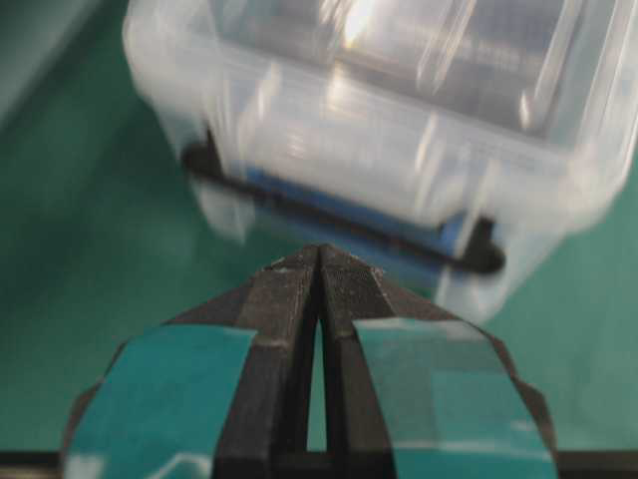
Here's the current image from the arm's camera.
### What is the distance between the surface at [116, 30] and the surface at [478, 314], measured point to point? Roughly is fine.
32 centimetres

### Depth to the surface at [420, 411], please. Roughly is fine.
7 centimetres

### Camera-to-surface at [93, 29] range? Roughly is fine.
46 centimetres

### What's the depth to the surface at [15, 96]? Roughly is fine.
42 centimetres

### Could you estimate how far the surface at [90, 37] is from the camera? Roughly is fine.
45 centimetres

